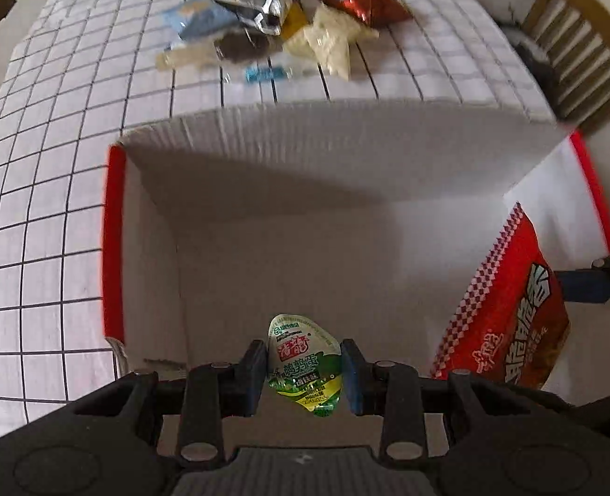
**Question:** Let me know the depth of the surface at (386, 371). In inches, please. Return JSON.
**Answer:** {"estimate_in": 3.8}

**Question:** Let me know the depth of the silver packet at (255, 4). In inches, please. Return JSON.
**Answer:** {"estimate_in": 11.0}

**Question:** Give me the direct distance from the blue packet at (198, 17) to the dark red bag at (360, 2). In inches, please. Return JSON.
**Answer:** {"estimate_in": 6.4}

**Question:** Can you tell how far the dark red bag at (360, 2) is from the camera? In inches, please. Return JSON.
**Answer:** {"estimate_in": 11.5}

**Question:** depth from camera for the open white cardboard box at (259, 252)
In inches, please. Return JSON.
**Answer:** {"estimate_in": 9.5}

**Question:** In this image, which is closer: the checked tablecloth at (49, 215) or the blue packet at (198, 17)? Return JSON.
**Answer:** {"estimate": "checked tablecloth"}

